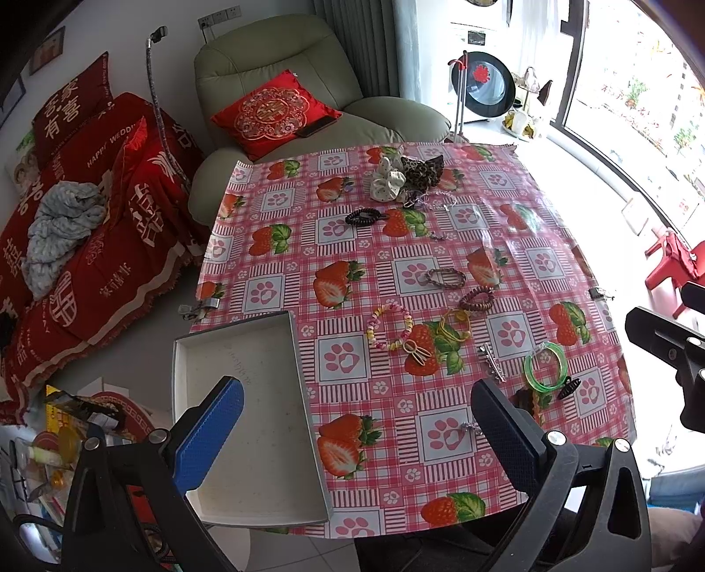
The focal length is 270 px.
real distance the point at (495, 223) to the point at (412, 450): 42.8 cm.
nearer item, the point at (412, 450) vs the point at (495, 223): The point at (412, 450).
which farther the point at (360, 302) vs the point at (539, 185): The point at (539, 185).
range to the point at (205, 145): 133.8 cm.
